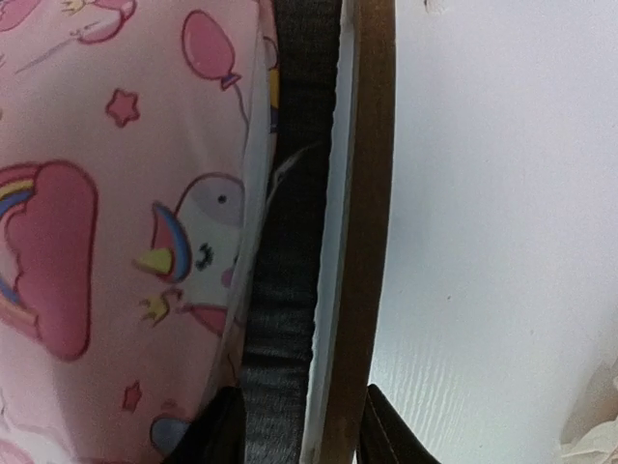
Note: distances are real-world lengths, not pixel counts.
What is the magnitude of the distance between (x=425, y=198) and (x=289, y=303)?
9.5cm

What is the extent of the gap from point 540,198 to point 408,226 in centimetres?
9.2

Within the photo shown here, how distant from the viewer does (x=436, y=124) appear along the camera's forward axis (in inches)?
6.99

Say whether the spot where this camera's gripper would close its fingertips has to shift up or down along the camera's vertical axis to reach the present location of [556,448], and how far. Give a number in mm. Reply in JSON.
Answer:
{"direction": "down", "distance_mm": 116}

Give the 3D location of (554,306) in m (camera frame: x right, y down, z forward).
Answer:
(0.165, 0.048, 0.170)

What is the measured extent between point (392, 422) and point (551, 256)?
0.173 metres

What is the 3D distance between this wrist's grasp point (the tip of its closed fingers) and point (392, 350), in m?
0.104

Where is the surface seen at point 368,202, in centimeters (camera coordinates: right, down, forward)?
(1.6, -0.7, 7.9)

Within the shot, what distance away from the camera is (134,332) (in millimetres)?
64

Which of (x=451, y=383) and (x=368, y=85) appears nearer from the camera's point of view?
(x=368, y=85)

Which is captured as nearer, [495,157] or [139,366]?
[139,366]

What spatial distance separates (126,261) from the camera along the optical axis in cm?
6.4

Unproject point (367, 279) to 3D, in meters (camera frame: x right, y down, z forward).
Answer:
(0.016, 0.011, 0.079)

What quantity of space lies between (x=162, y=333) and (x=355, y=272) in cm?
4.8

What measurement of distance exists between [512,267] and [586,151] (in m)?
0.104

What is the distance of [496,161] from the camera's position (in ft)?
0.571

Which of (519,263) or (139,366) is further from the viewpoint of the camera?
(519,263)

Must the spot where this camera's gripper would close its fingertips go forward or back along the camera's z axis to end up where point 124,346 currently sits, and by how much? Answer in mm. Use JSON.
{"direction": "back", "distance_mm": 31}

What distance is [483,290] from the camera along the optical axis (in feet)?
0.576

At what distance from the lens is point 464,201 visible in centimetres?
17.6

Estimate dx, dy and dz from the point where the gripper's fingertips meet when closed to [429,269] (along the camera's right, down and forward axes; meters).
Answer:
(0.073, -0.031, 0.086)

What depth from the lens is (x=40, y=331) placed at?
0.048 metres

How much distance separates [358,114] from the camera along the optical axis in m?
0.079

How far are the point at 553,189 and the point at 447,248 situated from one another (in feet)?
0.285

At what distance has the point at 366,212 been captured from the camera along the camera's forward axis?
0.079m
